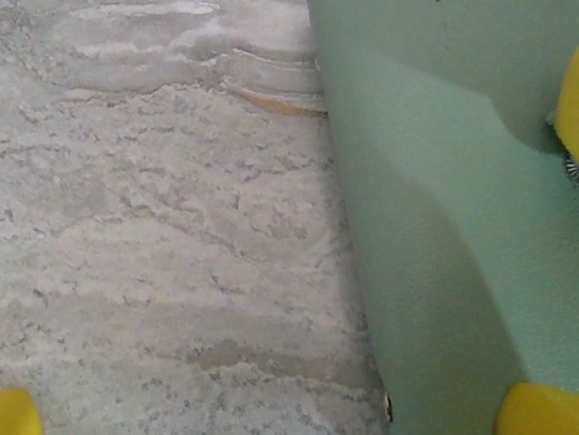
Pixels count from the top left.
- What's the camera depth reading for the card holder near [440, 247]?
- 9.3 centimeters
- is the point at [537, 190] further away than 4.9 centimeters from cam
- yes
- How far is the point at [276, 255] away from the card holder near [440, 247]?
- 3.3 centimeters
- Say the depth of the point at [474, 25].
- 10.2 centimeters
- From where this photo was taken, how far away is the point at [36, 16]?
- 11.2 centimeters
- Please tell me the depth of the point at [485, 200] as seen from the camera.
- 9.5 centimeters
- Estimate the distance from the camera to the point at [199, 206].
- 10.4 centimeters
- please estimate depth for the point at [215, 216]
- 10.4 centimeters
